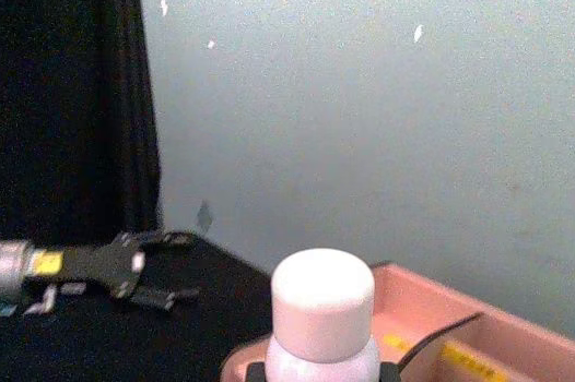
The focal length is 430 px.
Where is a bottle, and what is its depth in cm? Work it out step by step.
Position in the image: (323, 359)
Endpoints: (266, 361), (379, 356)
Span in pixels = sqrt((379 - 266)**2 + (361 - 356)**2) = 113 px
True span ~ 3.7 cm
Distance = focal length * true span / span in pixels = 430 * 3.7 / 113 = 14.1 cm
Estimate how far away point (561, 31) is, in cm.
34.3
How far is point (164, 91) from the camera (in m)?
0.935
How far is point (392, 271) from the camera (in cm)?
42.3
